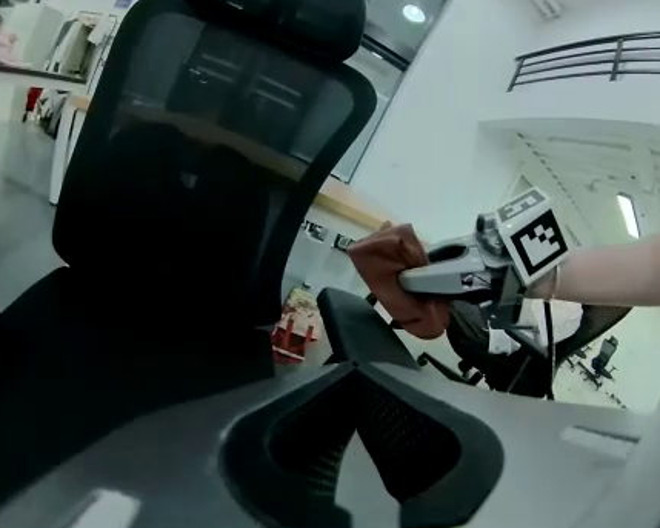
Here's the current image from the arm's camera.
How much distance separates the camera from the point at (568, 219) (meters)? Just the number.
3.23
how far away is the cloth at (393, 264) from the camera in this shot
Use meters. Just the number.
0.28
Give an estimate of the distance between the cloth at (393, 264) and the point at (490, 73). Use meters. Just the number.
3.75
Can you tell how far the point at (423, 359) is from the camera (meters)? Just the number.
1.35
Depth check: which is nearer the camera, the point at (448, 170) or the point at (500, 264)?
point at (500, 264)
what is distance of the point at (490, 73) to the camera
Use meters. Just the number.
2.11
